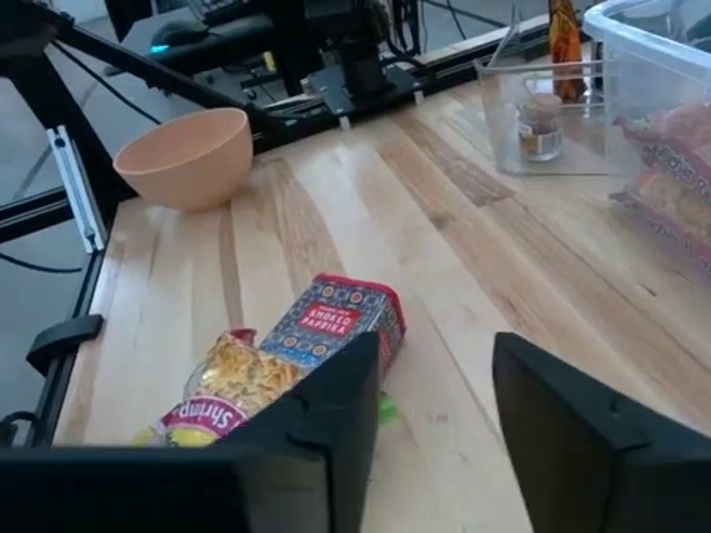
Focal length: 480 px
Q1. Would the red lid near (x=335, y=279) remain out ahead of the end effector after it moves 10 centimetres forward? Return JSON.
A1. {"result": true}

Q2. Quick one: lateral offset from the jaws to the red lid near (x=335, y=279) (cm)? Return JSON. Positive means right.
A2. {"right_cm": -5.1}

